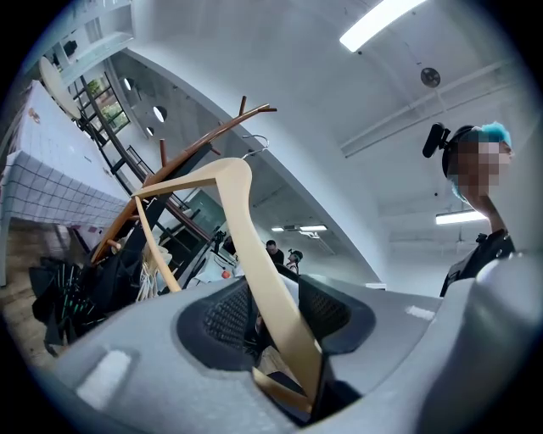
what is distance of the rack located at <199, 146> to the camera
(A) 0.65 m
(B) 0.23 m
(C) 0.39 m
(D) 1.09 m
C
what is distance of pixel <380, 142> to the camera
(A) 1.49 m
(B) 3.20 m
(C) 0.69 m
A
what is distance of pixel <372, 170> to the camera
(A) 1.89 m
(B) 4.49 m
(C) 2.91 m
A
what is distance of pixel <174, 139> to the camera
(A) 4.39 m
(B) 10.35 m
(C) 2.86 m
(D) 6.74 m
A
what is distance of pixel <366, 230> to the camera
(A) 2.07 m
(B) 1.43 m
A
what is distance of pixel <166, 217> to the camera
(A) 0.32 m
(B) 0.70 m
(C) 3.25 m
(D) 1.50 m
C
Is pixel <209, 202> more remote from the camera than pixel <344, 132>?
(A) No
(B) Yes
B
